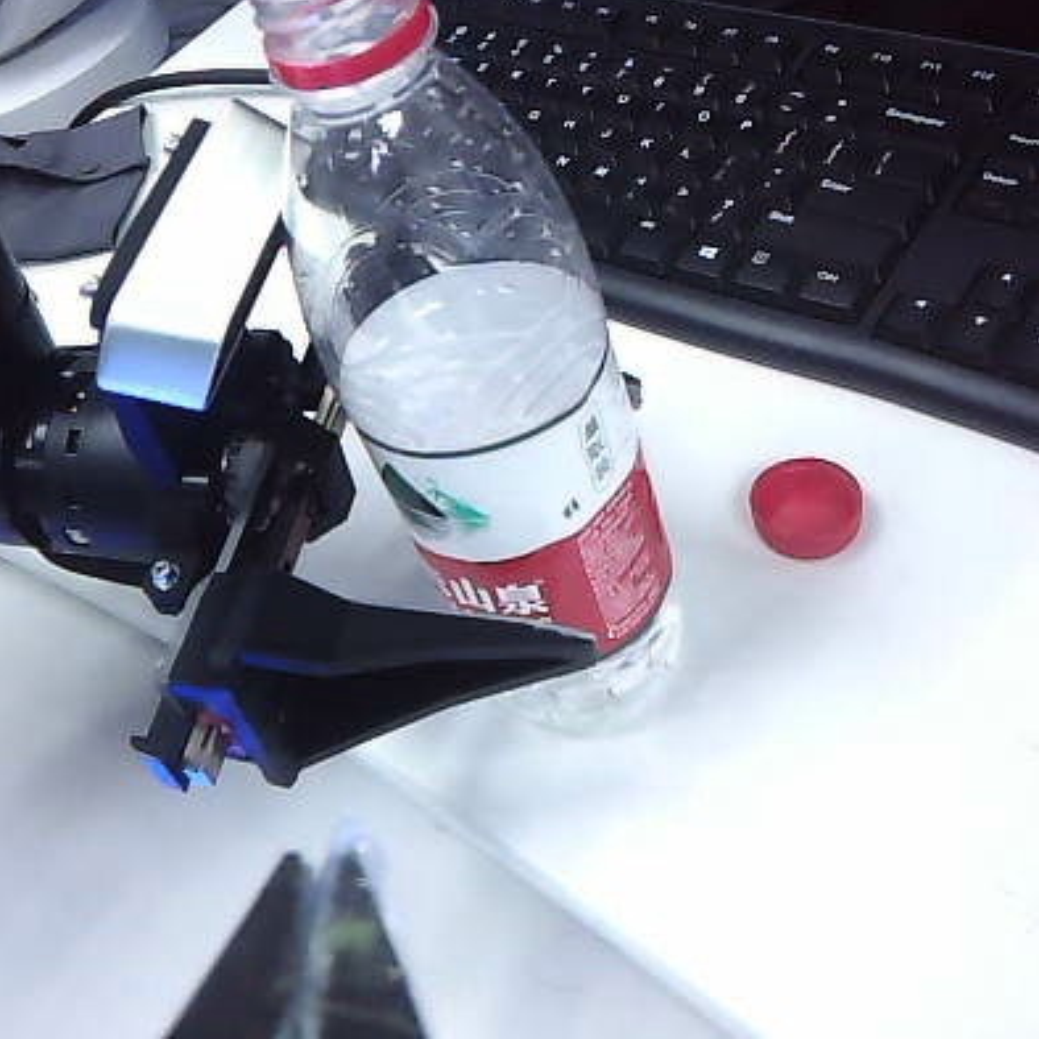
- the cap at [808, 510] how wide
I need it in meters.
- about 0.033 m
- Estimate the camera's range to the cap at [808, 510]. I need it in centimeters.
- about 36.4 cm
